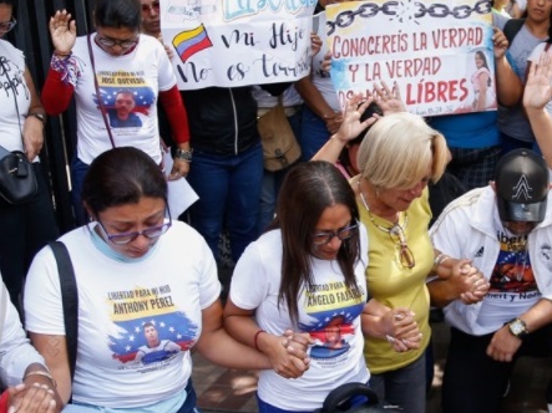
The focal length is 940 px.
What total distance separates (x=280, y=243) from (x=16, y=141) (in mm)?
1645

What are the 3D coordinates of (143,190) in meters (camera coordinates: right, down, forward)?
(-0.45, -0.05, 3.30)

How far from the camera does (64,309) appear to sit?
3.32 meters

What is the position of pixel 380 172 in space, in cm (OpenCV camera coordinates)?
(44, -14, 398)

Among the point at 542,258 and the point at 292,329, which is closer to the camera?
the point at 292,329

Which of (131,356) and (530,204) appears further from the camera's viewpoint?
(530,204)

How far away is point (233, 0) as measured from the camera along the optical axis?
5595 mm

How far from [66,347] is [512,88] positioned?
3393mm

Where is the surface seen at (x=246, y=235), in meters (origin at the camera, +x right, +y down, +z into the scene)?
(-0.19, 0.19, 6.07)

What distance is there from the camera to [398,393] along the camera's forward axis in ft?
14.1

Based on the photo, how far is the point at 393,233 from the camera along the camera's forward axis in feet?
13.6

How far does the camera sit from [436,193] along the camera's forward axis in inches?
204

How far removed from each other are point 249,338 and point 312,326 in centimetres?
25

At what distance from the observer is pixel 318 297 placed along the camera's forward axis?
3738mm

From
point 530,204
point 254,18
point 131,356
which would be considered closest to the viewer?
point 131,356

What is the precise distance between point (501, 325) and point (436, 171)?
41.2 inches

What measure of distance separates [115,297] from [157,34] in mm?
2706

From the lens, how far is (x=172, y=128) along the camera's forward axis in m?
5.54

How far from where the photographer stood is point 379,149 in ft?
13.0

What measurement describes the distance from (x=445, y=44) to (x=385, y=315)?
7.42 feet

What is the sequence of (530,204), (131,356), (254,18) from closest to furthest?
(131,356) → (530,204) → (254,18)

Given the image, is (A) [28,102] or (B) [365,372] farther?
(A) [28,102]

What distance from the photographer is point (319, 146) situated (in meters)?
6.24
